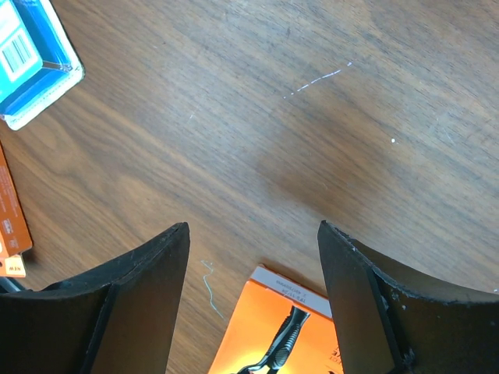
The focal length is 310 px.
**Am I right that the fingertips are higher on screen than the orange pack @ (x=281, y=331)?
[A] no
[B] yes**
B

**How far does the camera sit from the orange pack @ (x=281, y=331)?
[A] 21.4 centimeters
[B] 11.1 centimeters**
A

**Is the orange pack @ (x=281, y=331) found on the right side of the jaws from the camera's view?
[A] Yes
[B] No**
A

